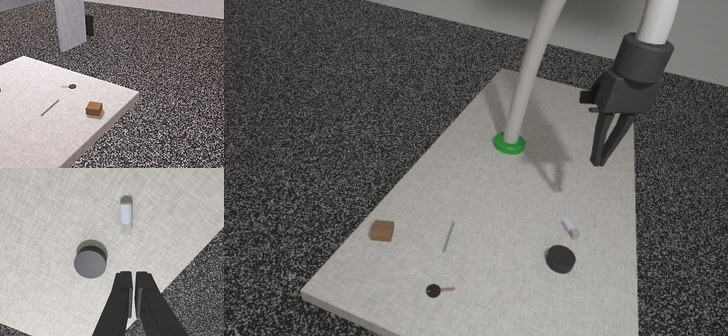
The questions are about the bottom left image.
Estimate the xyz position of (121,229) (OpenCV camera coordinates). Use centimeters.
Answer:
(1.5, -3.4, 26.1)

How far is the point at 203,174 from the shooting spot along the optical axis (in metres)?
0.24

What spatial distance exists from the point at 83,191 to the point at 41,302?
0.24 meters

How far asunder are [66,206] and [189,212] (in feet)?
0.62

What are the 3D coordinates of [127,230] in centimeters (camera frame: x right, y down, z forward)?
(2.3, -3.3, 26.1)

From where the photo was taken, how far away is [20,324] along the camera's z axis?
1.242 ft

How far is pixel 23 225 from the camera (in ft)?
0.92

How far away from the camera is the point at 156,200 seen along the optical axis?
255 mm

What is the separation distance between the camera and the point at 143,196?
0.832 ft

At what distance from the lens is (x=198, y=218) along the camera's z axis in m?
0.26

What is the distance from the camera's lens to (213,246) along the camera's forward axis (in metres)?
1.20

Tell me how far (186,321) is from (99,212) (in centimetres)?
158.1

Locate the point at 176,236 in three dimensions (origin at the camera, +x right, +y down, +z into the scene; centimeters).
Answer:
(10.5, -2.6, 27.8)

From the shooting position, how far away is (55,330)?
38.3 centimetres

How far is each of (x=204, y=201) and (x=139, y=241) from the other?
4.44 inches

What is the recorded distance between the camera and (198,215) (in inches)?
10.32

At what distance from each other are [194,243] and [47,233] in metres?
0.24
